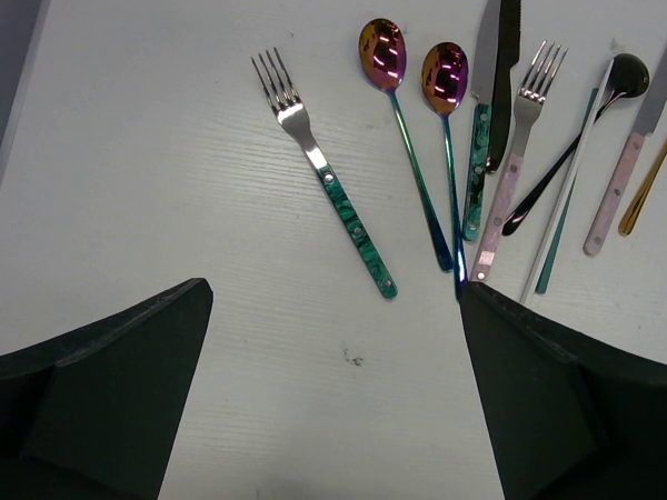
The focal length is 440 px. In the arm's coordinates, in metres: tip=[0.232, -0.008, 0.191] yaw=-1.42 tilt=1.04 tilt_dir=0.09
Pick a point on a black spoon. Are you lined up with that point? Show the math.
Black spoon: at (628, 80)
Spot straight below the gripper: (319, 299)
Error right in the image ≈ 0.261 m
Error up in the image ≈ 0.184 m
Image right, in the arm's axes = (cos(yaw), sin(yaw)) = (cos(-1.42), sin(-1.42)) = (0.150, -0.989)
Image up, in the arm's axes = (-sin(yaw), cos(yaw)) = (0.989, 0.150)
Move = error right × image right + error up × image up = 0.261 × (0.150, -0.989) + 0.184 × (0.989, 0.150) = (0.221, -0.231) m
Target = tip + move = (0.232, -0.008) + (0.221, -0.231) = (0.453, -0.239) m
Distance to move = √(0.221² + (-0.231)²) = 0.320 m
Lined up (within 0.02 m)? 0.320 ≥ 0.02, so no
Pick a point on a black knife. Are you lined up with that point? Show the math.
Black knife: at (509, 13)
Spot straight below the gripper: (319, 299)
Error right in the image ≈ 0.160 m
Error up in the image ≈ 0.243 m
Image right, in the arm's axes = (cos(yaw), sin(yaw)) = (cos(-1.42), sin(-1.42)) = (0.150, -0.989)
Image up, in the arm's axes = (-sin(yaw), cos(yaw)) = (0.989, 0.150)
Move = error right × image right + error up × image up = 0.160 × (0.150, -0.989) + 0.243 × (0.989, 0.150) = (0.264, -0.122) m
Target = tip + move = (0.232, -0.008) + (0.264, -0.122) = (0.496, -0.130) m
Distance to move = √(0.264² + (-0.122)²) = 0.291 m
Lined up (within 0.02 m)? 0.291 ≥ 0.02, so no
